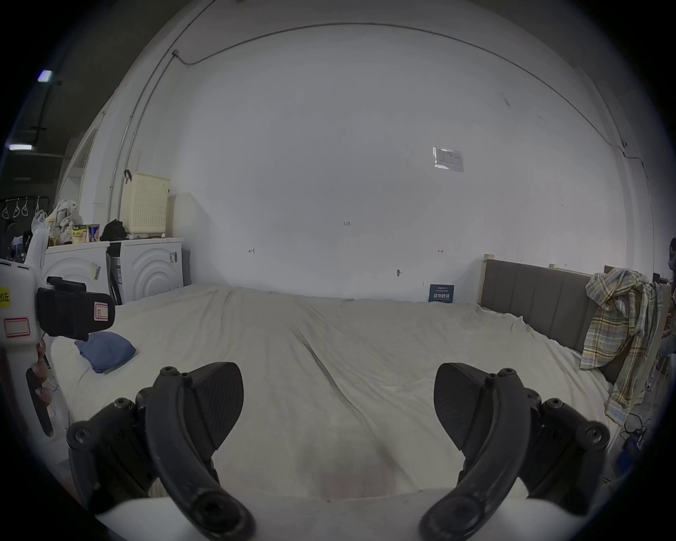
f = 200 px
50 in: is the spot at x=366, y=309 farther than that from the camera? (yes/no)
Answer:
No.
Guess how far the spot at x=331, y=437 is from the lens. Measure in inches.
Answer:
It's roughly 10.9 in from the lens.
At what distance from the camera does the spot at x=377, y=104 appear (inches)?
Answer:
Around 42.2 in.
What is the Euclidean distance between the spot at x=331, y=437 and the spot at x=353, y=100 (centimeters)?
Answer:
It's about 170.6 cm.
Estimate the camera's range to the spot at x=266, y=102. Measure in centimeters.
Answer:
Looks like 112.8 cm.
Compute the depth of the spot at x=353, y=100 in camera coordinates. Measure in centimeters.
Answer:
It's about 108.1 cm away.
